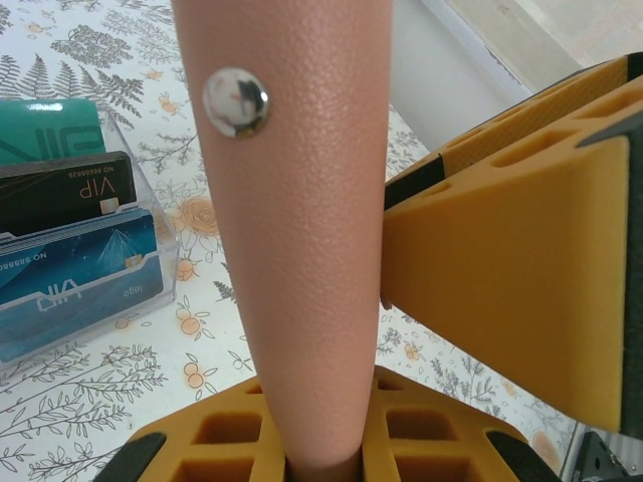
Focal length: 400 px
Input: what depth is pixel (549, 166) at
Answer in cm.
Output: 4.5 cm.
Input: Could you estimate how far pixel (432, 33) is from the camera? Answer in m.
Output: 0.734 m.
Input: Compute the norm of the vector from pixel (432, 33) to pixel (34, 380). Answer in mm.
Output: 791 mm.
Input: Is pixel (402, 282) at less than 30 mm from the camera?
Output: No.
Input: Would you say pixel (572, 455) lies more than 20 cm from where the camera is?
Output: Yes.
